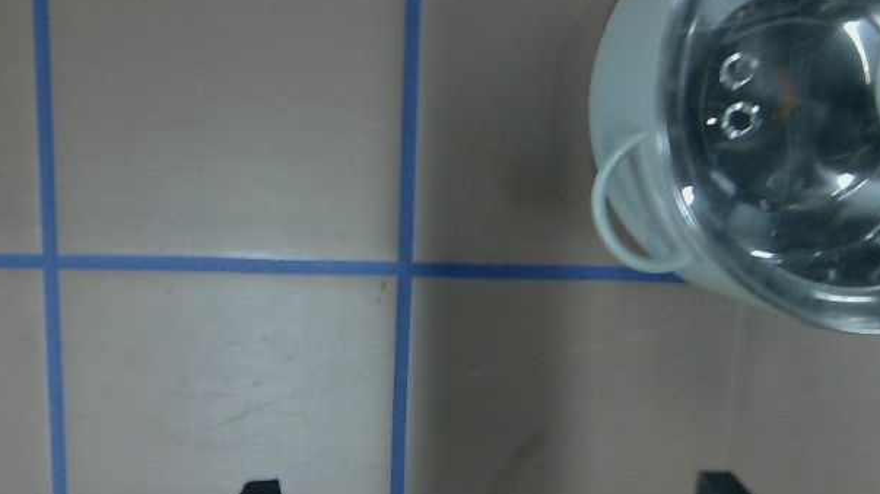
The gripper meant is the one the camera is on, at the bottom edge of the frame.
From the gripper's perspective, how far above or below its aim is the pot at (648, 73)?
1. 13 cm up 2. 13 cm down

1

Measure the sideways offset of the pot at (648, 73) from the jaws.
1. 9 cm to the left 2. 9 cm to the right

2

